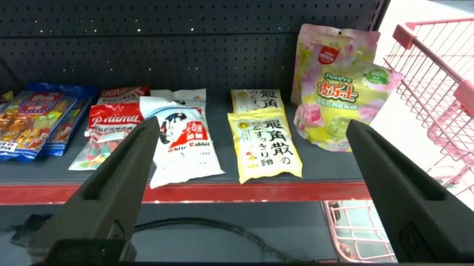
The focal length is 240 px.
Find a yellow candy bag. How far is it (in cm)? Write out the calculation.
Position in the image: (265, 150)
Edge pixels: (235, 150), (291, 140)
Size in the image = sqrt((291 - 235)^2 + (150 - 140)^2) = 57 px
True size ≈ 11.4 cm
Distance = focal length * true size / size in the image = 240 * 11.4 / 57 = 48.0 cm
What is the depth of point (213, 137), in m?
0.517
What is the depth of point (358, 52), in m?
0.497
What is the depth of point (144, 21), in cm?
50.0
